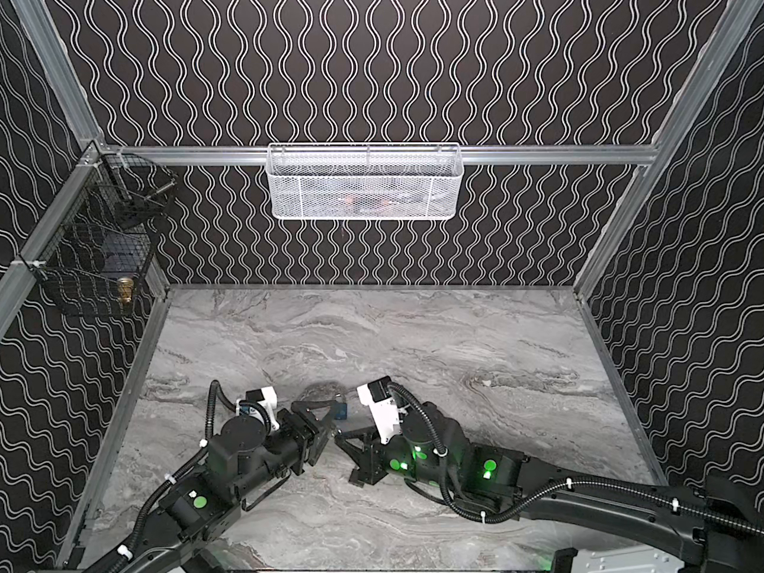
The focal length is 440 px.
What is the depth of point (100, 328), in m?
0.966
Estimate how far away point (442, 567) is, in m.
0.792
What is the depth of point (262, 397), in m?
0.711
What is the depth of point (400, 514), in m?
0.849
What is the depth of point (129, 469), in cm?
90.5
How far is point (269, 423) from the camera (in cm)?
64.8
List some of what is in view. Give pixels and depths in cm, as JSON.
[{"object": "brass padlock in basket", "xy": [124, 284], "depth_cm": 81.8}]
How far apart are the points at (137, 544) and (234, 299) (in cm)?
77.6
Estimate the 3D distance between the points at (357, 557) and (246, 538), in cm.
20.9
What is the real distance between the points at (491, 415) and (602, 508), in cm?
51.0
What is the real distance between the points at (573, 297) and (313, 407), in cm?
87.9
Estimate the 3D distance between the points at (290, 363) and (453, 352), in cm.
40.2
